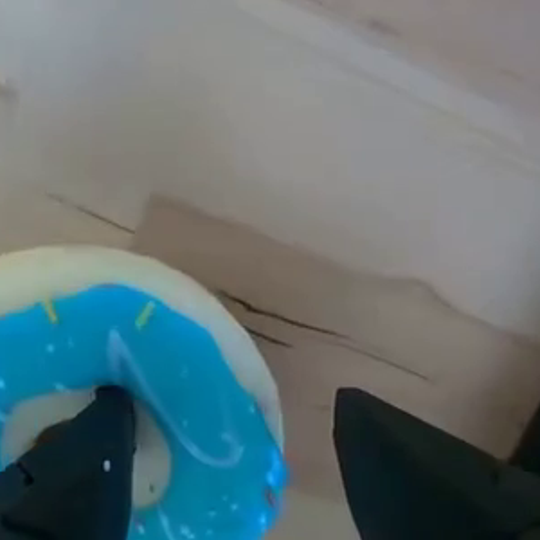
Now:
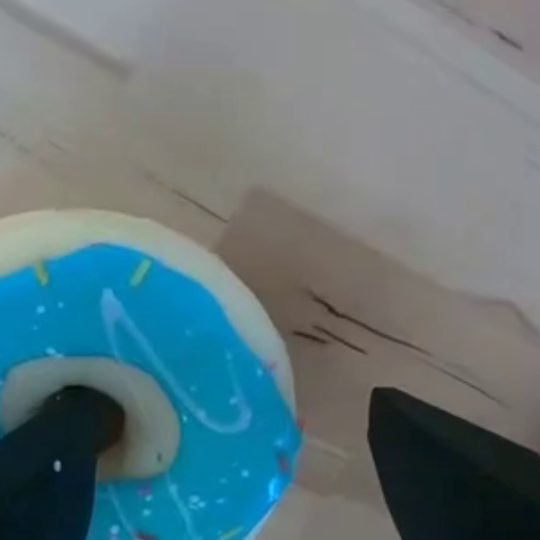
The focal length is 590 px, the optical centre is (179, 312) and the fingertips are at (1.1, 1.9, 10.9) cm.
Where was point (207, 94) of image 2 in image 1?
[98, 109]
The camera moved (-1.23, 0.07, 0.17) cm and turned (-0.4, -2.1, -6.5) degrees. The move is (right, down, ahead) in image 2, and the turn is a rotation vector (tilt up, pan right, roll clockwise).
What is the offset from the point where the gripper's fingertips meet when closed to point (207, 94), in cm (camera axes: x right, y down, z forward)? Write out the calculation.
Same point in image 1: (98, 109)
Lens distortion: small
With the camera's turn undone = (98, 109) rotated by (0.4, 2.1, 6.5) degrees = (143, 98)
Shift in x = 143 - 207 = -64 px
Pixels from centre = 143 - 179 = -36 px
Depth = (focal length * move right - pixels from centre * move ahead) / shift = (590 * (-1.23) - (-36) * 0.17) / (-64) = (-725.7 - (-6.12)) / (-64) = -719.58 / (-64) = 11.2 cm
Right of the camera = (x - centre x) * depth / focal length = (207 - 179) * 11.2 / 590 = 0.5 cm
Down from the camera = (y - centre y) * depth / focal length = (94 - 312) * 11.2 / 590 = -4.1 cm
Offset = (right, down, depth) - fingertips = (0.5, -4.1, 11.2) - (1.1, 1.9, 10.9) = (-0.6, -6.0, 0.3) cm
Between the fingers? no
